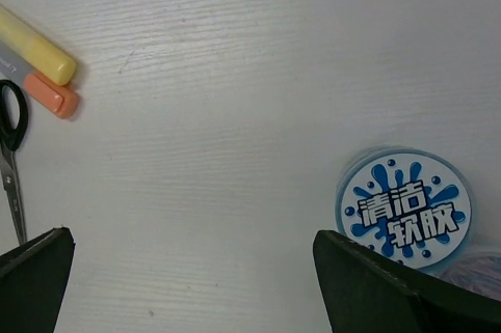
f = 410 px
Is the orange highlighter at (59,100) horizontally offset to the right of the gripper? Nope.
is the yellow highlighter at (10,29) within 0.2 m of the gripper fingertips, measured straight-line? Nope.
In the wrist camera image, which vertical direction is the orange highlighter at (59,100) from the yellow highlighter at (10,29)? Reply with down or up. Down.
